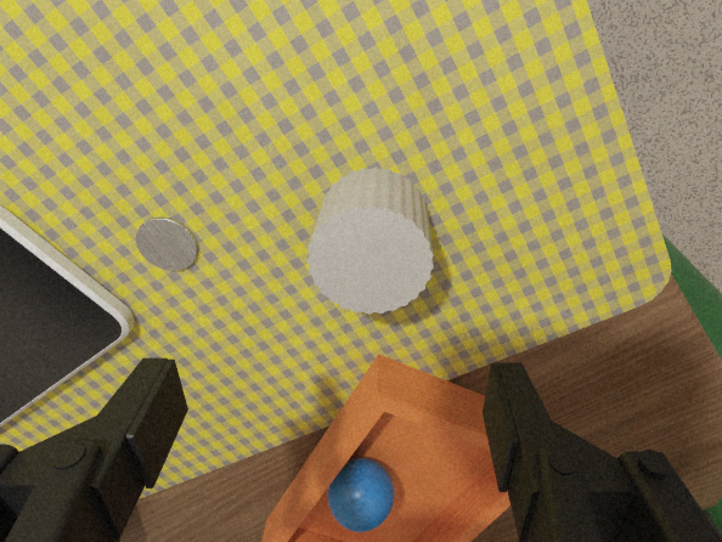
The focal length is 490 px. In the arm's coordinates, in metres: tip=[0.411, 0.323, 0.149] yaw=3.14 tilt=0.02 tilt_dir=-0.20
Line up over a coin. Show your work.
Coin: pixel (167, 243)
Going straight down, the gripper lands at: (353, 260)
Error right in the image ≈ -0.073 m
Error up in the image ≈ -0.012 m (as if seen from straight overhead; perspective puts the point's pixel above the landing spot)
Image right, in the arm's axes = (cos(yaw), sin(yaw)) = (cos(3.14), sin(3.14)) = (-1.000, 0.002)
Image up, in the arm's axes = (-sin(yaw), cos(yaw)) = (-0.002, -1.000)
Move = error right × image right + error up × image up = -0.073 × (-1.000, 0.002) + (-0.012) × (-0.002, -1.000) = (0.073, 0.012) m
Goal = tip + move = (0.411, 0.323) + (0.073, 0.012) = (0.484, 0.335) m
Length of the move = √(0.073² + 0.012²) = 0.074 m
Lined up before moving (within 0.02 m)? 0.074 ≥ 0.02, so no
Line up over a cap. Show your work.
Cap: pixel (371, 242)
Going straight down, the gripper lands at: (353, 260)
Error right in the image ≈ 0.006 m
Error up in the image ≈ 0.007 m
Image right, in the arm's axes = (cos(yaw), sin(yaw)) = (cos(3.14), sin(3.14)) = (-1.000, 0.002)
Image up, in the arm's axes = (-sin(yaw), cos(yaw)) = (-0.002, -1.000)
Move = error right × image right + error up × image up = 0.006 × (-1.000, 0.002) + 0.007 × (-0.002, -1.000) = (-0.006, -0.007) m
Goal = tip + move = (0.411, 0.323) + (-0.006, -0.007) = (0.405, 0.316) m
Length of the move = √((-0.006)² + (-0.007)²) = 0.009 m
Lined up before moving (within 0.02 m)? 0.009 < 0.02, so yes
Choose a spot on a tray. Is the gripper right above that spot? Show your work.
Tray: pixel (413, 455)
Going straight down, the gripper lands at: (353, 260)
Error right in the image ≈ 0.025 m
Error up in the image ≈ -0.130 m
Image right, in the arm's axes = (cos(yaw), sin(yaw)) = (cos(3.14), sin(3.14)) = (-1.000, 0.002)
Image up, in the arm's axes = (-sin(yaw), cos(yaw)) = (-0.002, -1.000)
Move = error right × image right + error up × image up = 0.025 × (-1.000, 0.002) + (-0.130) × (-0.002, -1.000) = (-0.025, 0.130) m
Goal = tip + move = (0.411, 0.323) + (-0.025, 0.130) = (0.386, 0.453) m
Length of the move = √((-0.025)² + 0.130²) = 0.132 m
Lined up (within 0.02 m)? 0.132 ≥ 0.02, so no
